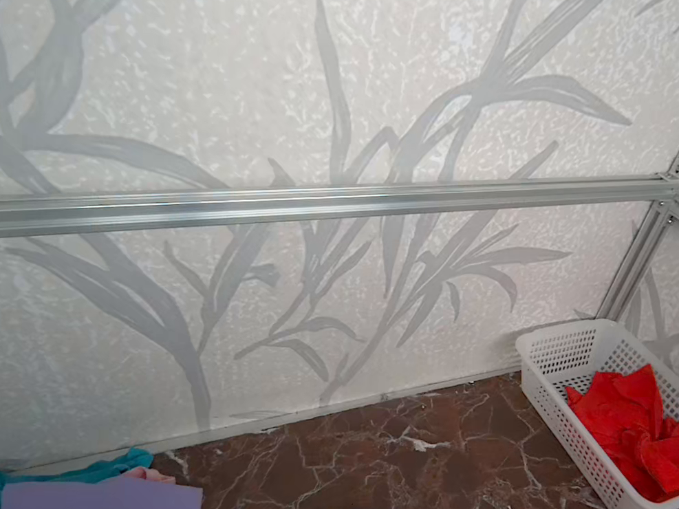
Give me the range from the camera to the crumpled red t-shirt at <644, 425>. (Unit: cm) 75.6
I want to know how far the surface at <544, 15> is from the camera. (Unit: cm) 58.5
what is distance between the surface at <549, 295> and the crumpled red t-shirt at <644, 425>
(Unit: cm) 27.4
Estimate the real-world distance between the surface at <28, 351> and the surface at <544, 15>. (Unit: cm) 76.3
